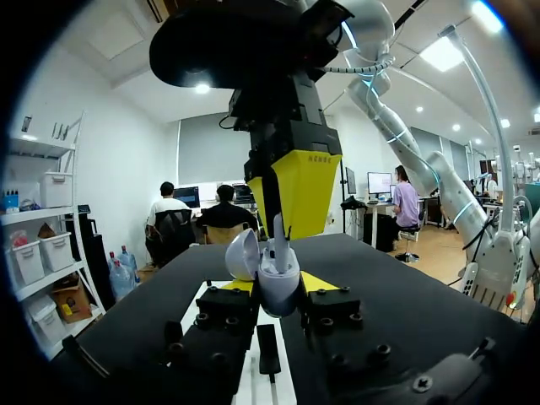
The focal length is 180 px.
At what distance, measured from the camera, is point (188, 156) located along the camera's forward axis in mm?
2812

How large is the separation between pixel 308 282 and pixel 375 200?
9.222 ft

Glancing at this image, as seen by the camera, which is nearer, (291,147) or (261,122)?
(291,147)

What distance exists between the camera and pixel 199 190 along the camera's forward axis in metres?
2.862

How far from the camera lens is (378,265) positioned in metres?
0.383

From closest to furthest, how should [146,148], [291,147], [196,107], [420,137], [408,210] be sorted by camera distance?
[291,147]
[408,210]
[146,148]
[196,107]
[420,137]

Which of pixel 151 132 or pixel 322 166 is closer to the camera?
pixel 322 166

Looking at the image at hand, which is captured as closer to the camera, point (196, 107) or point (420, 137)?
point (196, 107)

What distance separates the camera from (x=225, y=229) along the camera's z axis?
1.471m

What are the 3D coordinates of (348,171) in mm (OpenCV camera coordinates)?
(923, -454, 2199)

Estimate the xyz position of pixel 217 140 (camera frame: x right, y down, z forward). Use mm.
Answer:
(-1070, -1151, 2847)

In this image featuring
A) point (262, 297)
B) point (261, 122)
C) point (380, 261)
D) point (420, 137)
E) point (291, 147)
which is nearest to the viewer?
point (291, 147)

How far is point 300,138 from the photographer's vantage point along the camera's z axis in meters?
0.062

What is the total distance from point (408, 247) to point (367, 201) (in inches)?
38.16

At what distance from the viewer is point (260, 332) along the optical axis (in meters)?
0.163

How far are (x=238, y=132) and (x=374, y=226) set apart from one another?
264.9cm

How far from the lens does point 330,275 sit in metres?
0.375

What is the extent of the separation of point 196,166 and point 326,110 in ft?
8.468

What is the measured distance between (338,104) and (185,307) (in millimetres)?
3391

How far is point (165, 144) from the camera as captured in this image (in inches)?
107.98

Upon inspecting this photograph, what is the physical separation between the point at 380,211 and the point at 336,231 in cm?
89.8

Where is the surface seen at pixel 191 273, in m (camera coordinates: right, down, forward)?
(-0.232, 0.183, 0.414)

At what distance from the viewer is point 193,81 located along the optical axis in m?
0.089
